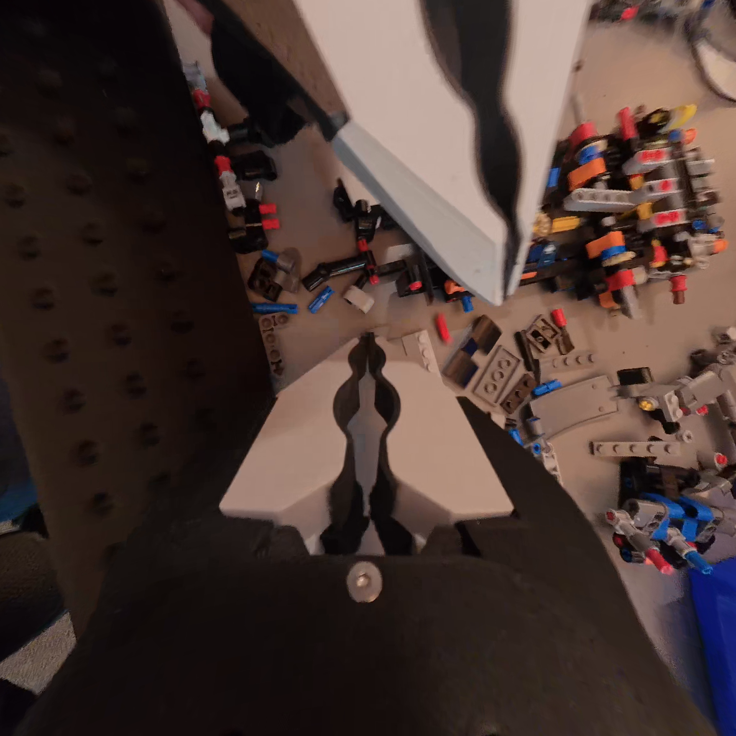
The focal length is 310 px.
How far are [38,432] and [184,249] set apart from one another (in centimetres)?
9.3

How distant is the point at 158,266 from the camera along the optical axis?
0.132m

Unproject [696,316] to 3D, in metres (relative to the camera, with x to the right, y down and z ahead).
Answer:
(0.209, -0.033, 0.196)

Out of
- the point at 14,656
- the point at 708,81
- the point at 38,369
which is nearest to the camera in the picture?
the point at 38,369

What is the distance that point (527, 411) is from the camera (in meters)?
0.176

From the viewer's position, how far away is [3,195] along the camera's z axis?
0.125 meters

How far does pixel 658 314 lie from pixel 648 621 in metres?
0.181

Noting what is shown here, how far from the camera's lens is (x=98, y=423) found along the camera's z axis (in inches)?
4.94

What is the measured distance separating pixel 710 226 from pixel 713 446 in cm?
13.2

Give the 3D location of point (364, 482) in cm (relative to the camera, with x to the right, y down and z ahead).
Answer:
(-0.2, 5.9, 15.9)

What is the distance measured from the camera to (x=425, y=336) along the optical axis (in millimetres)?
166

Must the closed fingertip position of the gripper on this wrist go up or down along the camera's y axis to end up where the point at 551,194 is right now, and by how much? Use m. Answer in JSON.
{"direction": "up", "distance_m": 0.086}

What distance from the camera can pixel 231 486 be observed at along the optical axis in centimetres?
6.8

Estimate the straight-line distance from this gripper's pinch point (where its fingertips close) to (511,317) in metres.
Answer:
0.087

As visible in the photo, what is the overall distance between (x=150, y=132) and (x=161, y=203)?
3.2 cm

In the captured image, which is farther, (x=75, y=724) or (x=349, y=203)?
(x=349, y=203)

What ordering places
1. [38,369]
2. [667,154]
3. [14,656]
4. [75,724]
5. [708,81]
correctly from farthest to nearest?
[14,656], [708,81], [667,154], [38,369], [75,724]

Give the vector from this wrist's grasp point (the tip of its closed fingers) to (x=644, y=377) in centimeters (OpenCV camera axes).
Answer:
(14.6, 2.0, 1.0)

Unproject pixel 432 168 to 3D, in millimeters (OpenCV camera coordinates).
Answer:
(14, -42, 65)

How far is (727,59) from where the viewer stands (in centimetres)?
20.7

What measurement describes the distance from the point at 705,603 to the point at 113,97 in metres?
0.387

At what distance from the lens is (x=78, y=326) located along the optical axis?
12.6cm

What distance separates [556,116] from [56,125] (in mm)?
187

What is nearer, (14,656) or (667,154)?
(667,154)

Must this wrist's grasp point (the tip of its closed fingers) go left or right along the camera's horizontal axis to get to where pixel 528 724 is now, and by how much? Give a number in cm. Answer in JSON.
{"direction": "right", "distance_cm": 1.9}

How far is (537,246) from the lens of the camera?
5.54 inches

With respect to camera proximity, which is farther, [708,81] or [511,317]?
[708,81]
